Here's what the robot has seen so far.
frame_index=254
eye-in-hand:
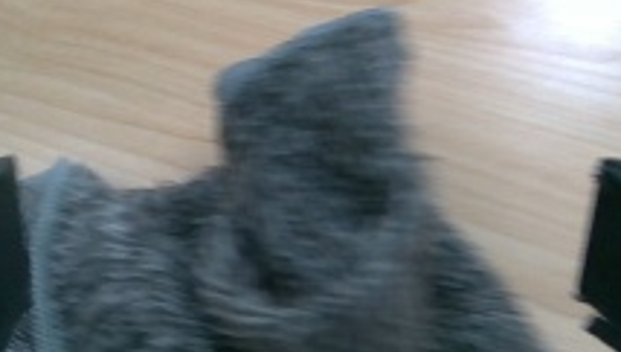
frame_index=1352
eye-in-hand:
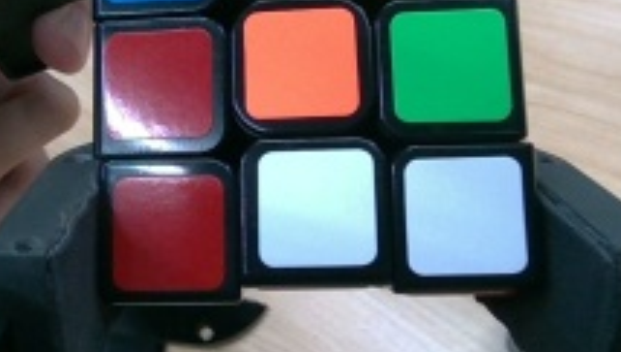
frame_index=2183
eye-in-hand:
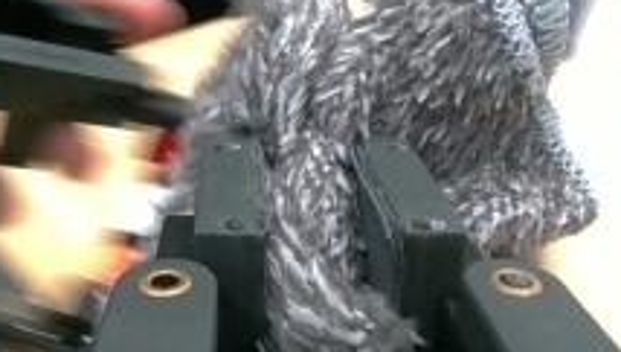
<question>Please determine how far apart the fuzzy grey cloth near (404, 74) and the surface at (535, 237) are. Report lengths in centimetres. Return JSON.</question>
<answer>{"result_cm": 3.8}</answer>
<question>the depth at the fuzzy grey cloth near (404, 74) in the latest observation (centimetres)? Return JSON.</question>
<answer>{"result_cm": 11.1}</answer>
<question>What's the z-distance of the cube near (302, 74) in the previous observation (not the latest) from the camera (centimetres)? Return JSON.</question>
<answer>{"result_cm": 8.5}</answer>
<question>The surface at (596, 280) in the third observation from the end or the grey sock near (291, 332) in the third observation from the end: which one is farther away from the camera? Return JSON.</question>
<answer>{"result": "grey sock near (291, 332) in the third observation from the end"}</answer>
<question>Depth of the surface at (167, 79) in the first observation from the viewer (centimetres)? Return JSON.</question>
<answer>{"result_cm": 23.3}</answer>
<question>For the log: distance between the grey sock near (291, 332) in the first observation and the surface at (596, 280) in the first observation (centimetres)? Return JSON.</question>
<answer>{"result_cm": 5.6}</answer>
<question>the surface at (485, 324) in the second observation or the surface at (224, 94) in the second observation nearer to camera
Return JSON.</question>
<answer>{"result": "surface at (224, 94) in the second observation"}</answer>
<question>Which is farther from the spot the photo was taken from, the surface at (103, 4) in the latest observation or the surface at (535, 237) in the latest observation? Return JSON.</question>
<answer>{"result": "surface at (103, 4) in the latest observation"}</answer>
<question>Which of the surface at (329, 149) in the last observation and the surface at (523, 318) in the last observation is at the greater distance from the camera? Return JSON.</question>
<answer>{"result": "surface at (329, 149) in the last observation"}</answer>
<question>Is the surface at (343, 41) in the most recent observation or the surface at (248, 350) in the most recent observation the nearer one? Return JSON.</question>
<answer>{"result": "surface at (248, 350) in the most recent observation"}</answer>
